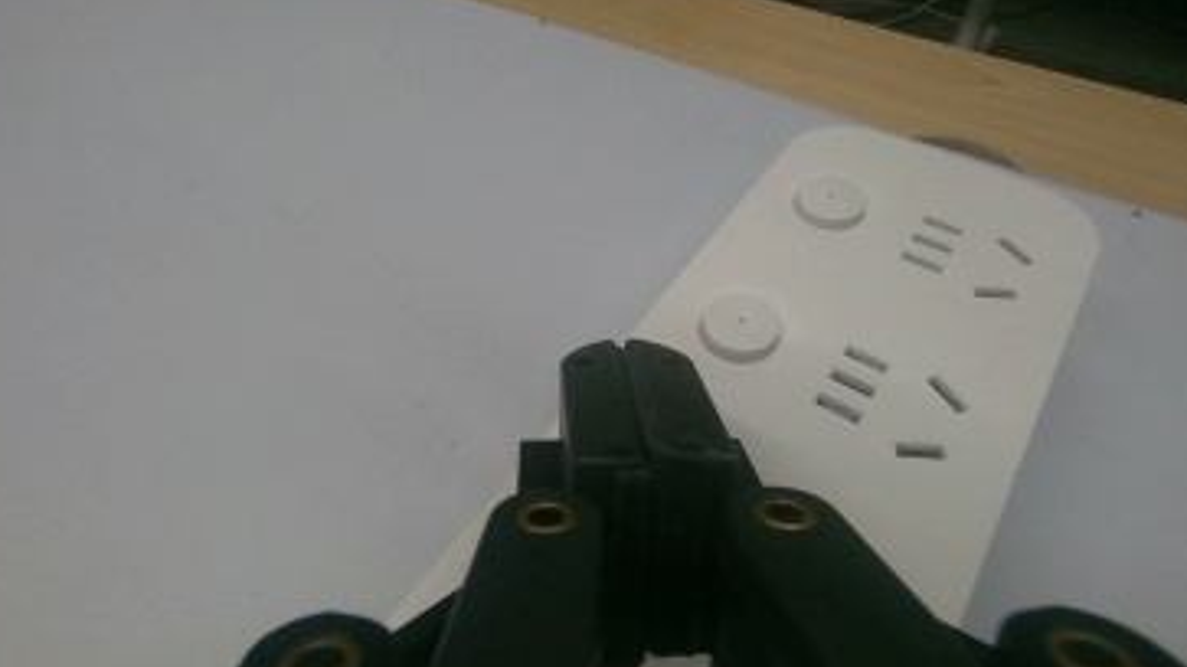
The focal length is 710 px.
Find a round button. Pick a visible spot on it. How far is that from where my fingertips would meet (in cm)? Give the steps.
Where the fingertips would meet: pixel (598, 397), depth ≈ 11.2 cm
Round button: pixel (740, 325), depth ≈ 13.2 cm
Ahead = object depth − fingertip depth = 13.2 − 11.2 = 2.0 cm
Right of the fingertips ≈ 2.8 cm
Down from the fingertips ≈ -1.2 cm
Straight-line distance = √(ahead² + right² + down²) = √(2.0² + 2.8² + (-1.2)²) = 3.6 cm
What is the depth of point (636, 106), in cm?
23.2
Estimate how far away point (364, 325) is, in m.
0.181
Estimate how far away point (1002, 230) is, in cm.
14.6
